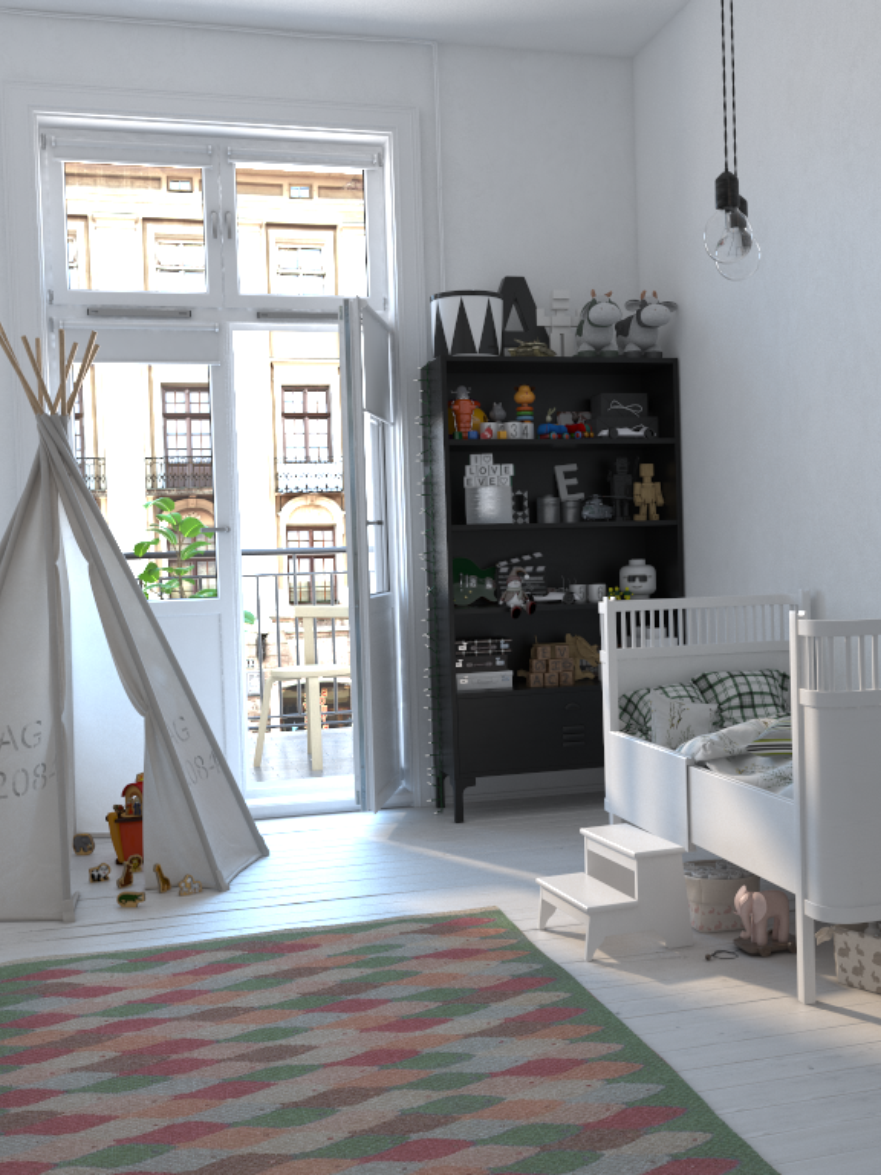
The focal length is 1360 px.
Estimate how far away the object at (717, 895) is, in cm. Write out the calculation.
Opposite edges: (685, 887), (759, 887)
Real span ≈ 19.1 cm
Span in pixels = 759 − 685 = 74 px
Depth = focal length × real span / span in pixels = 1360 × 19.1 / 74 = 351.0 cm
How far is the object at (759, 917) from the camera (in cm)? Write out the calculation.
Opposite edges: (764, 890), (764, 957)
Real span ≈ 16.1 cm
Span in pixels = 957 − 890 = 67 px
Depth = focal length × real span / span in pixels = 1360 × 16.1 / 67 = 326.8 cm
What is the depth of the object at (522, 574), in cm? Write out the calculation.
Opposite edges: (496, 579), (545, 570)
Real span ≈ 19.1 cm
Span in pixels = √((545 − 496)² + (579 − 570)²) = 50 px
Depth = focal length × real span / span in pixels = 1360 × 19.1 / 50 = 519.5 cm
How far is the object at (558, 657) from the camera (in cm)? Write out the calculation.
Opposite edges: (527, 667), (598, 655)
Real span ≈ 27.7 cm
Span in pixels = √((598 − 527)² + (667 − 655)²) = 72 px
Depth = focal length × real span / span in pixels = 1360 × 27.7 / 72 = 523.2 cm
